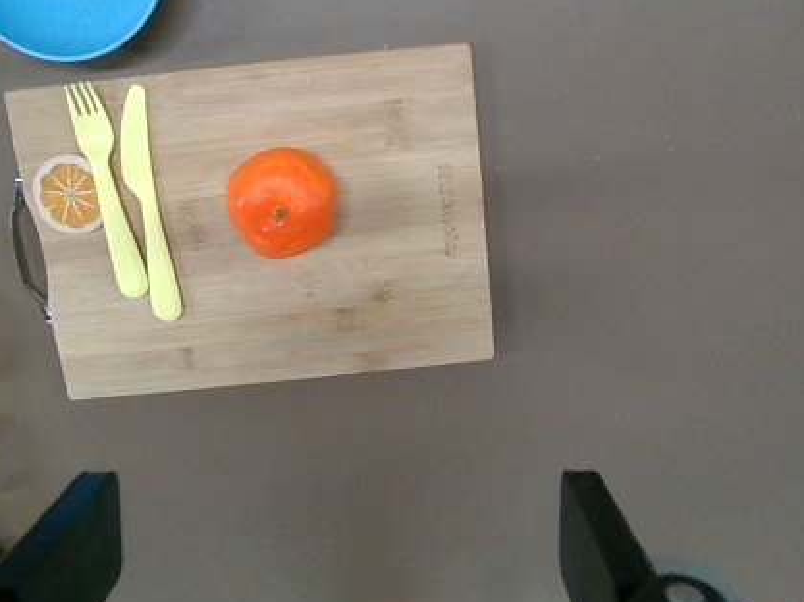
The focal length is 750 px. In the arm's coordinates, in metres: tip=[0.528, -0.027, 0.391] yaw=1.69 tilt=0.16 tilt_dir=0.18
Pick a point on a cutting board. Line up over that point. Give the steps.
Cutting board: pixel (394, 294)
Where the gripper would land: (369, 159)
Offset right in the image ~ 0.016 m
Offset up in the image ~ -0.103 m
Image right, in the arm's axes = (cos(yaw), sin(yaw)) = (cos(1.69), sin(1.69)) = (-0.119, 0.993)
Image up, in the arm's axes = (-sin(yaw), cos(yaw)) = (-0.993, -0.119)
Move = offset right * image right + offset up * image up = 0.016 * (-0.119, 0.993) + (-0.103) * (-0.993, -0.119) = (0.100, 0.028) m
New position = tip + move = (0.528, -0.027) + (0.100, 0.028) = (0.628, 0.001) m
Length of the move = sqrt(0.100**2 + 0.028**2) = 0.104 m
Lined up already (within 0.02 m)? 0.104 >= 0.02, so no
